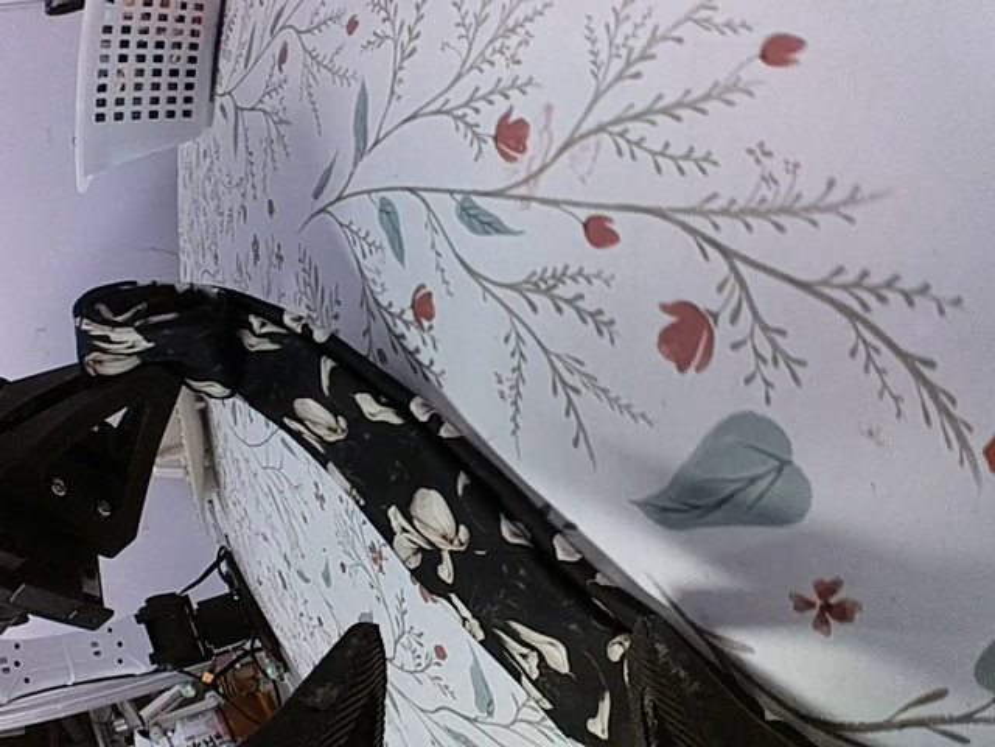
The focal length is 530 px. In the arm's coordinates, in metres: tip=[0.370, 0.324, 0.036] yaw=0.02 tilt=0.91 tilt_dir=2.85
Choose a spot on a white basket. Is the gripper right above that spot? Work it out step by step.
White basket: at (146, 50)
Going straight down, the gripper lands at: (572, 604)
Offset right in the picture ≈ -0.326 m
Offset up in the picture ≈ 0.242 m
Picture right, in the arm's axes = (cos(yaw), sin(yaw)) = (cos(0.02), sin(0.02)) = (1.000, 0.020)
Picture up, in the arm's axes = (-sin(yaw), cos(yaw)) = (-0.020, 1.000)
Move = offset right × picture right + offset up × picture up = -0.326 × (1.000, 0.020) + 0.242 × (-0.020, 1.000) = (-0.331, 0.235) m
Goal = tip + move = (0.370, 0.324) + (-0.331, 0.235) = (0.039, 0.559) m
Length of the move = √((-0.331)² + 0.235²) = 0.406 m
Lined up (within 0.02 m)? 0.406 ≥ 0.02, so no
